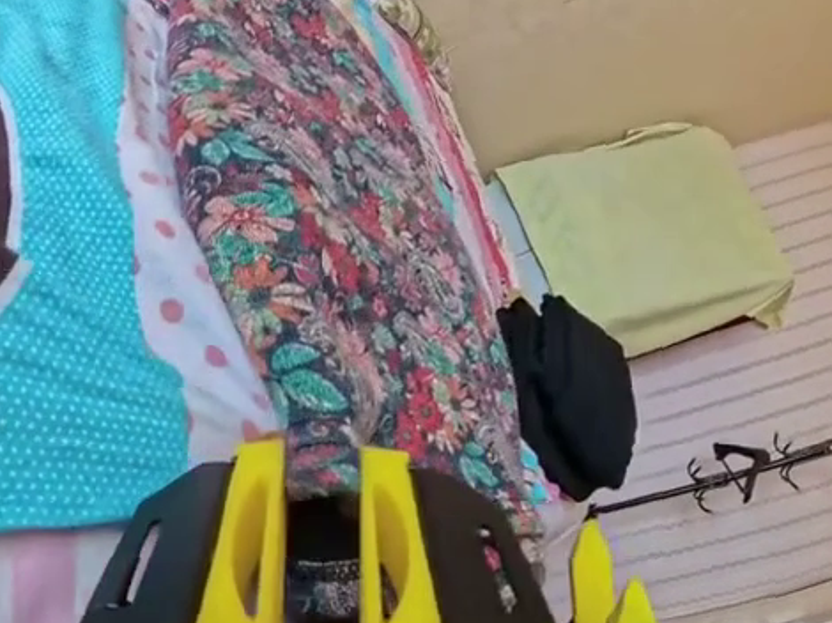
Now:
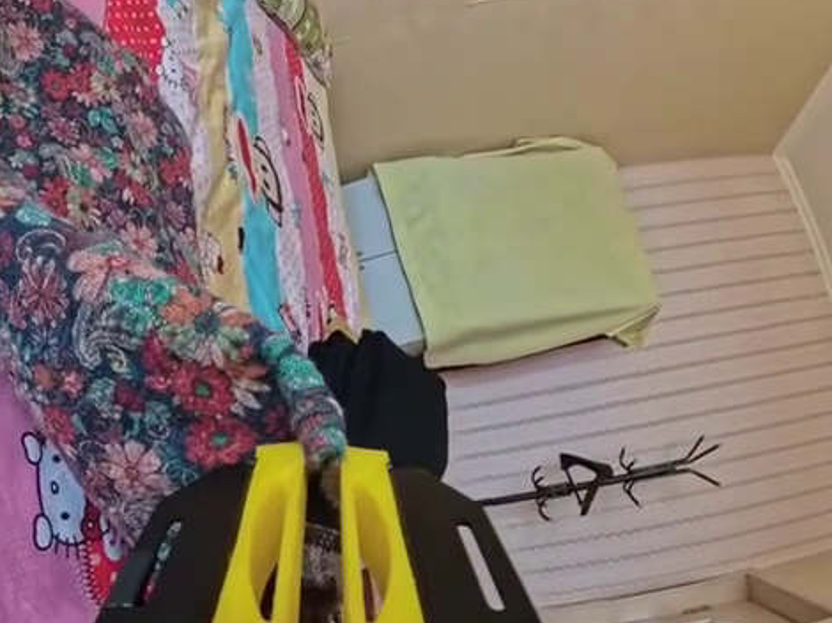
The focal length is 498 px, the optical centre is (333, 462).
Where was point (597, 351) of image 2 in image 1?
[741, 334]
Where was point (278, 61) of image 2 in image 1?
[410, 65]
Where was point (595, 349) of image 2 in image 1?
[739, 332]
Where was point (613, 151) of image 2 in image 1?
[723, 130]
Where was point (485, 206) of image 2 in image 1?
[613, 197]
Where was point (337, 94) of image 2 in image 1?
[460, 100]
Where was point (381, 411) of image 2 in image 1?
[577, 363]
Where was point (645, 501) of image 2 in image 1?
[804, 487]
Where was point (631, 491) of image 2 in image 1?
[789, 476]
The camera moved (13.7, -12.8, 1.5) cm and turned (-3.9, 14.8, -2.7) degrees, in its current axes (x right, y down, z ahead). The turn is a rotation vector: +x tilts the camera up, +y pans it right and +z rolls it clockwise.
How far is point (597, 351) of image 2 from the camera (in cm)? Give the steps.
Same point in image 1: (741, 334)
Lens distortion: too large to triangulate
Estimated depth ≈ 249.5 cm
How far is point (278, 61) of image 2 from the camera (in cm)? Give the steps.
Same point in image 1: (410, 65)
Lens distortion: too large to triangulate
Estimated depth ≈ 108.0 cm
